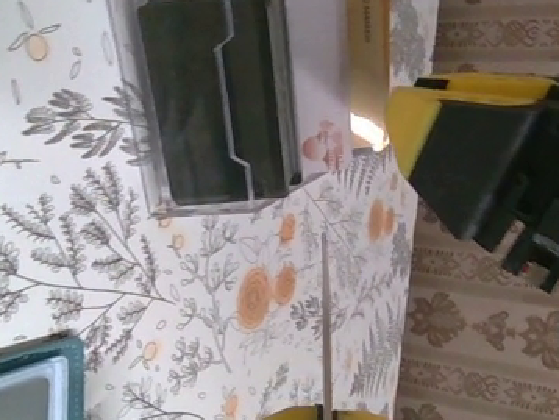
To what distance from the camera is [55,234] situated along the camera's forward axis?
0.24m

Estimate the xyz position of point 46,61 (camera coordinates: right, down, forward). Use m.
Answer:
(-0.085, -0.054, 0.229)

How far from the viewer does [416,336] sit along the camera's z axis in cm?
75.1

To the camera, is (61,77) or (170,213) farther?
(170,213)

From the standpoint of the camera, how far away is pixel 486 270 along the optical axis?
2.334 ft

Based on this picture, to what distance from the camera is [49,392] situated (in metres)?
0.23

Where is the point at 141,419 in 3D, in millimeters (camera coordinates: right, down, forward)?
(-67, 102, 298)

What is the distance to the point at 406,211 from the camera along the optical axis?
651 millimetres

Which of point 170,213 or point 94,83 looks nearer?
point 94,83

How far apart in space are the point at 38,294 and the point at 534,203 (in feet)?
0.63

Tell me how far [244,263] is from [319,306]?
0.410 feet

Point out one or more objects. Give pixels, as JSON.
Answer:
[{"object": "clear card box", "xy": [249, 92]}]

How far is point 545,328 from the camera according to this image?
2.217 feet

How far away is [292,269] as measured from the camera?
0.43 meters

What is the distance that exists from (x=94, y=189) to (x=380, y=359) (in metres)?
0.44

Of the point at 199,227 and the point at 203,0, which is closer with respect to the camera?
the point at 203,0

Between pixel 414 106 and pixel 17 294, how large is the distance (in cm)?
16.8

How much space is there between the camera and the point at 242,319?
372 millimetres
